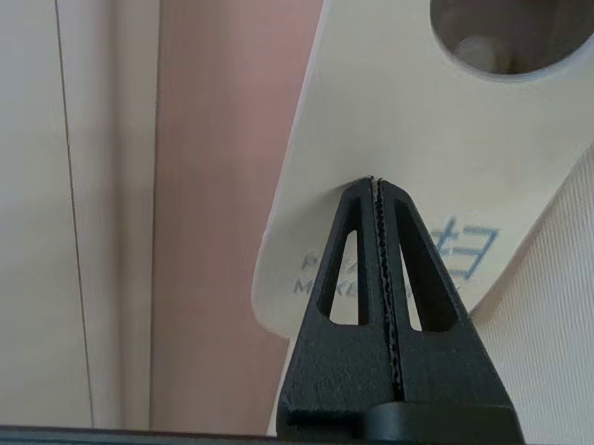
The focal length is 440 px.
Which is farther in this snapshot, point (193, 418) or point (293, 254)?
point (193, 418)

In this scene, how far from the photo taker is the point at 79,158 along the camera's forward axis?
1.576ft

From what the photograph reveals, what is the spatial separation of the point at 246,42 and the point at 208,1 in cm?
7.1

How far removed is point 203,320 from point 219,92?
303mm

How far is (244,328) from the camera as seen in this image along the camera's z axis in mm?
520

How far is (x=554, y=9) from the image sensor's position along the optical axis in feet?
0.44

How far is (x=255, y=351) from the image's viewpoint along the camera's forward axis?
51.3cm

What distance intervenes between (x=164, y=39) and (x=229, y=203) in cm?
20.7

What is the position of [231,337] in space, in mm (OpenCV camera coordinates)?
(-79, 141, 546)

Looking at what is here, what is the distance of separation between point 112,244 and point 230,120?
247 mm

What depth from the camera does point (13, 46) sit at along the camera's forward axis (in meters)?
0.39

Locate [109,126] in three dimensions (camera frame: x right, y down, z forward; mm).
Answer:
(-204, -105, 493)

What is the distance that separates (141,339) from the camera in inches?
29.05

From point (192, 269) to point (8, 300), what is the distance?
0.20 meters

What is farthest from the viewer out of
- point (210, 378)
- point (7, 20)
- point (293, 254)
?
point (210, 378)

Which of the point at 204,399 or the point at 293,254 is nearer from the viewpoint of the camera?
the point at 293,254

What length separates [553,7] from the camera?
13.3cm

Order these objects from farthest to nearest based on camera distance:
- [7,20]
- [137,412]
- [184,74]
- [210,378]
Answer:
[137,412] > [210,378] > [184,74] > [7,20]

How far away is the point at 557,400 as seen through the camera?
7.25 inches

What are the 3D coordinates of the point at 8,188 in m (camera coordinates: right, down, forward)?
(-0.281, -0.034, 0.448)

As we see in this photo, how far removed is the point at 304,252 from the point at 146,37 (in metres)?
0.45

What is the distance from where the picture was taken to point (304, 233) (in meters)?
0.15

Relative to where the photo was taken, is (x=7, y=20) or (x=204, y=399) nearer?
(x=7, y=20)
